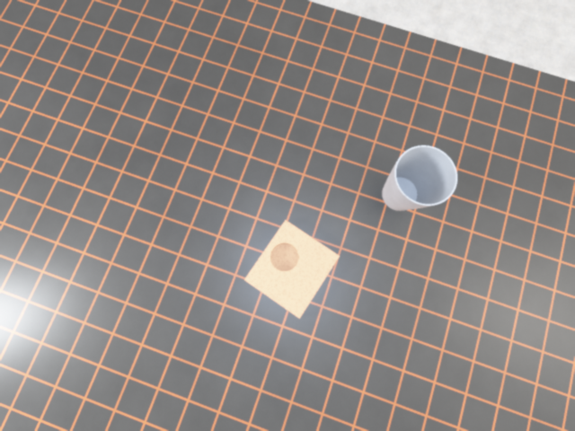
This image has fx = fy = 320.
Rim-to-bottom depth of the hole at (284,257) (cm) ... 1.0 centimeters
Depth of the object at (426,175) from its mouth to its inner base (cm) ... 7.3 centimeters
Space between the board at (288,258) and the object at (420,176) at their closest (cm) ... 8.6 centimeters
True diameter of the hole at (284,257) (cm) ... 3.3 centimeters
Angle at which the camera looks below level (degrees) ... 79°
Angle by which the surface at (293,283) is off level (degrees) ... 0°
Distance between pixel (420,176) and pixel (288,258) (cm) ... 18.3 centimeters
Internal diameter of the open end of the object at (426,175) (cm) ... 6.1 centimeters
